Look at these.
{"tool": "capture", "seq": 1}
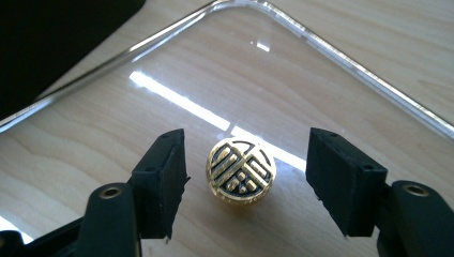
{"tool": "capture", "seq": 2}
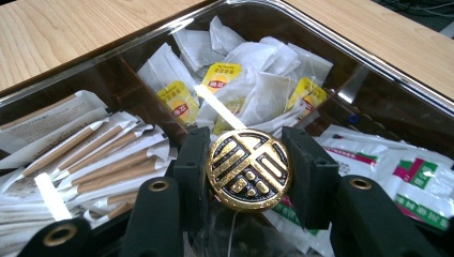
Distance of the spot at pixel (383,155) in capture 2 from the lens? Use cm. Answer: Roughly 13.6 centimeters.
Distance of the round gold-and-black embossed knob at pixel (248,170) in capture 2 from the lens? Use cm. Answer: Maybe 8.1 centimeters.
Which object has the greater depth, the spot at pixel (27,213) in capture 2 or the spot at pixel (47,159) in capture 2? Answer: It's the spot at pixel (47,159) in capture 2.
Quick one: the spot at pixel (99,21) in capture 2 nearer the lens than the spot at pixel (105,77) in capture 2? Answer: nope
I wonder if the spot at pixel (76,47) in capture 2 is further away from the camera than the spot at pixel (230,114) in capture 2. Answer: yep
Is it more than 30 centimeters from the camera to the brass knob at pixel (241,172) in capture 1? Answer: nope
